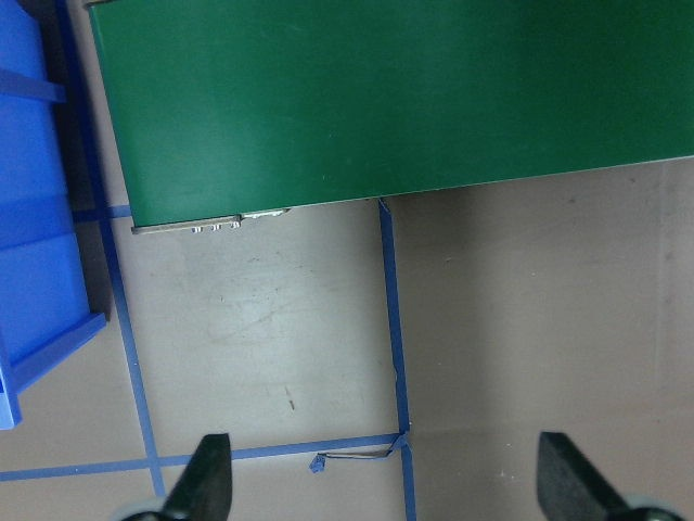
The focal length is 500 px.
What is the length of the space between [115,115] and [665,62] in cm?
38.0

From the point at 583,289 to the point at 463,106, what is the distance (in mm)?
211

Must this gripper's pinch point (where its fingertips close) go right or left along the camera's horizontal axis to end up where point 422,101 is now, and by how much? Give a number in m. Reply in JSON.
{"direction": "right", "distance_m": 0.037}

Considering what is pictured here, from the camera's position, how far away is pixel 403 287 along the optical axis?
446mm

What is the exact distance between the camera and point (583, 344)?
459mm

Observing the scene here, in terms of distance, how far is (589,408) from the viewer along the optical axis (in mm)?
472

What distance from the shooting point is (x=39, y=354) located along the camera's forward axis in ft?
1.155

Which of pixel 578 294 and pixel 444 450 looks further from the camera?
pixel 444 450

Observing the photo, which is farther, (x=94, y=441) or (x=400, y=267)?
(x=94, y=441)

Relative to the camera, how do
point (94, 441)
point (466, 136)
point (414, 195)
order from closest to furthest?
point (466, 136) < point (414, 195) < point (94, 441)

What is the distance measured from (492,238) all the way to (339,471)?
0.263 m

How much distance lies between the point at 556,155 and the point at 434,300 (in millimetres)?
161

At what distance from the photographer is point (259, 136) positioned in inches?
13.78

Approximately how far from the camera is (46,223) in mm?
384

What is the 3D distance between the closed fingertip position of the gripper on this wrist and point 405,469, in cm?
35.4

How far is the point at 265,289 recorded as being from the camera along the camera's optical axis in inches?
17.52

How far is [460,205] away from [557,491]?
32.3cm

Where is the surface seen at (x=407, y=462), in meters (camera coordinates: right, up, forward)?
(0.055, -0.191, 0.481)

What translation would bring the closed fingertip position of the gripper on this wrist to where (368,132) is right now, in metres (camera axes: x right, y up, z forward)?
(0.000, 0.148, 0.190)

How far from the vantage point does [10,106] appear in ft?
1.146

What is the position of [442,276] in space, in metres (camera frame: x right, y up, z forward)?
(0.082, -0.012, 0.445)

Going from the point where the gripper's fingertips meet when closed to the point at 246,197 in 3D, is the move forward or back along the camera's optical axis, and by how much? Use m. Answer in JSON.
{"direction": "forward", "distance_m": 0.197}

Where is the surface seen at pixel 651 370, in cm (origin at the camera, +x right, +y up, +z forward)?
(27.9, -10.0, 46.5)

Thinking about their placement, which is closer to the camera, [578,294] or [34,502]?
[578,294]

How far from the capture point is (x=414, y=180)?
35.5cm

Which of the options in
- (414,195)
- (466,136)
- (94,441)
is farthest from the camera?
(94,441)

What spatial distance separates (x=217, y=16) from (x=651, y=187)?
37.3cm
